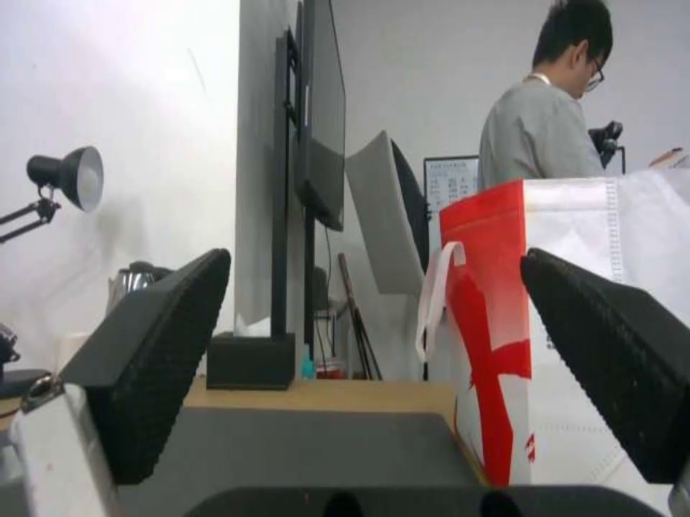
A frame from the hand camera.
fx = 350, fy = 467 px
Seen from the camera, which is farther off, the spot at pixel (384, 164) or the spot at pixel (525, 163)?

Of the two, the spot at pixel (384, 164) and the spot at pixel (525, 163), the farther is the spot at pixel (384, 164).

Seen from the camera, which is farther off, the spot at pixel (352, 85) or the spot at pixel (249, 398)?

Of the two, the spot at pixel (352, 85) and the spot at pixel (249, 398), the farther is the spot at pixel (352, 85).

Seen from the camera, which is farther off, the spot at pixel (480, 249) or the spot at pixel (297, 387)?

Of the two, the spot at pixel (480, 249) and the spot at pixel (297, 387), the farther is the spot at pixel (297, 387).

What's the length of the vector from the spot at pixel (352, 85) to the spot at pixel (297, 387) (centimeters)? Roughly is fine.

The distance from the spot at pixel (352, 85) to the spot at pixel (297, 387) is 276 centimeters.

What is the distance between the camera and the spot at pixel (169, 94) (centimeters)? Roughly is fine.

From the viewpoint of this photo, the spot at pixel (169, 94) is 102 centimeters away.

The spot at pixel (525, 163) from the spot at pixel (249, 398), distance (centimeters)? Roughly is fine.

The estimated distance from the spot at pixel (249, 398) to the spot at pixel (525, 163) is 94 centimeters.

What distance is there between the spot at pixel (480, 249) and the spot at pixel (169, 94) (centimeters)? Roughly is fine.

Between the spot at pixel (480, 249) and the spot at pixel (169, 94), the distance is 98 centimeters.

